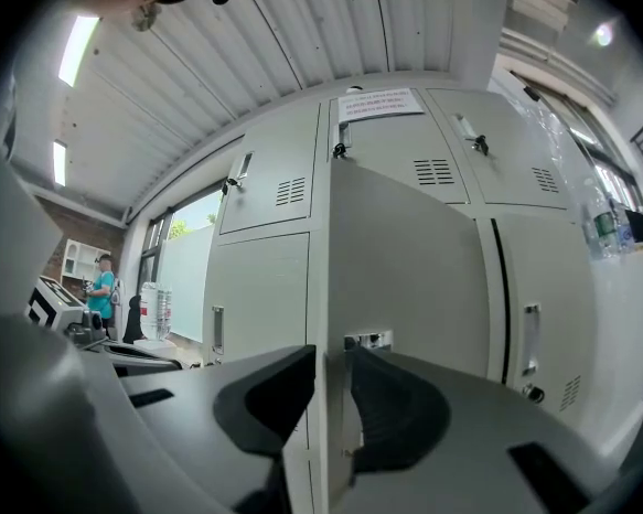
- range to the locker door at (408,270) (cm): 12.9
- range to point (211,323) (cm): 34.3
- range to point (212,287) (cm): 36.6
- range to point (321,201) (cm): 31.6
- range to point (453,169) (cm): 24.1
